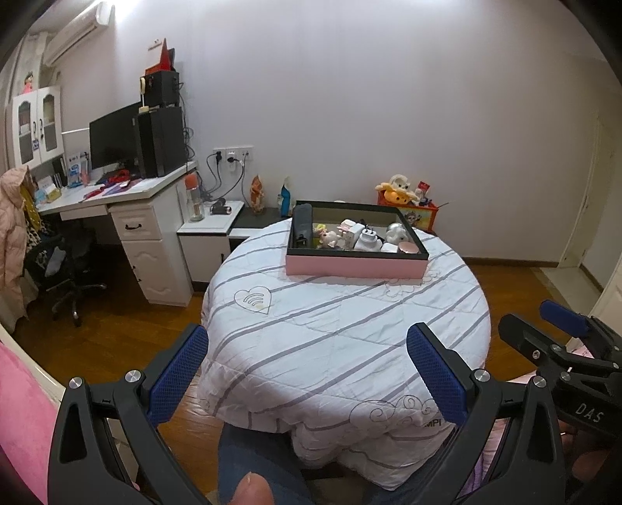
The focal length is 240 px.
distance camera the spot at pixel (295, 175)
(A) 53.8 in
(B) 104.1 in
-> A
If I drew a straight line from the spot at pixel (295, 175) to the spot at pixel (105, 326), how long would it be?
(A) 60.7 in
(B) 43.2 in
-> A
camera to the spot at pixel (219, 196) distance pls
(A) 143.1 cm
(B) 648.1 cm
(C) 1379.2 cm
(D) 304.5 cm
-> A
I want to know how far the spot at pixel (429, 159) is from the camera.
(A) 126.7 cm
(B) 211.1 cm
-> A
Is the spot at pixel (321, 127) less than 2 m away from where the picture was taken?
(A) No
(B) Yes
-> B
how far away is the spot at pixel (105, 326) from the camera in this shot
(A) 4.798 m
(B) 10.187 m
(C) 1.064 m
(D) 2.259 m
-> C
